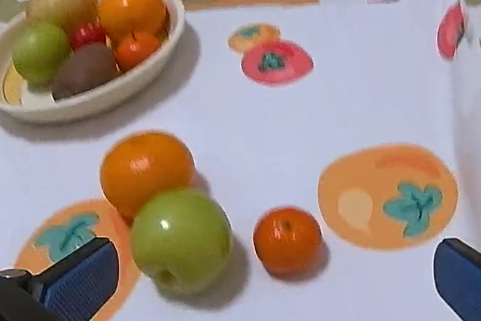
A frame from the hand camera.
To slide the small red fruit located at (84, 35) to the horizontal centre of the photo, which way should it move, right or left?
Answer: Right
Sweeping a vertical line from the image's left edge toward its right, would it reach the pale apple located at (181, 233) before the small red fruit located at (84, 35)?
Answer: No
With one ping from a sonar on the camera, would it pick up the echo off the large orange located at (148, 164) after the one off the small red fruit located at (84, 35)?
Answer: No
